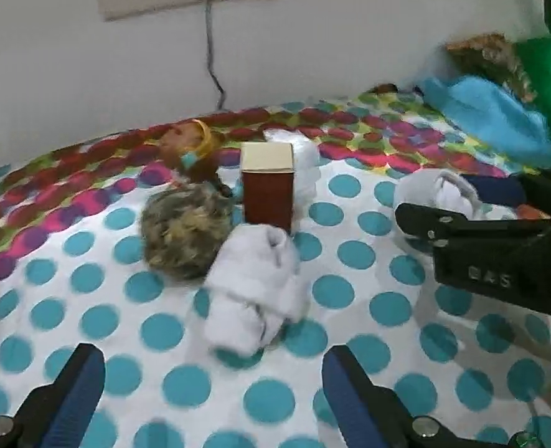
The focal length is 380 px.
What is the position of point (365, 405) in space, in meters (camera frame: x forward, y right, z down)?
(0.083, 0.023, 0.043)

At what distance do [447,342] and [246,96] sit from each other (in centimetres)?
29.7

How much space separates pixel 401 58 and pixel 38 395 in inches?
18.00

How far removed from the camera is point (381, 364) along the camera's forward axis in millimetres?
183

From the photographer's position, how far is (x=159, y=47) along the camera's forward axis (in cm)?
31.3

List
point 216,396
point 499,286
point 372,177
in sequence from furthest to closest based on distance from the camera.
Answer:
point 372,177 → point 216,396 → point 499,286

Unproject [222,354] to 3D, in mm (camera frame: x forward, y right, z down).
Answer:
(186, -26, 66)

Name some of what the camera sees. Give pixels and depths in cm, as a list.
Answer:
- rolled sock (256, 295): 16.8 cm
- bed (281, 438): 15.5 cm

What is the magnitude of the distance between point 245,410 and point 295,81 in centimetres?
32.4

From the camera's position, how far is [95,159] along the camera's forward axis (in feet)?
1.03

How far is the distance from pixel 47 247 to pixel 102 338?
95mm

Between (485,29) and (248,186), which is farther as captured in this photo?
(485,29)

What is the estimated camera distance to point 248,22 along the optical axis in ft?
1.07

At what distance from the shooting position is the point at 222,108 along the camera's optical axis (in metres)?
0.38

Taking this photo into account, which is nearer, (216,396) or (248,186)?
(216,396)

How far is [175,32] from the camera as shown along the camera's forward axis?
0.31 metres

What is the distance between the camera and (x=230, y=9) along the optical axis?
311 millimetres

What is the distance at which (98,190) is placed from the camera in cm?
28.3
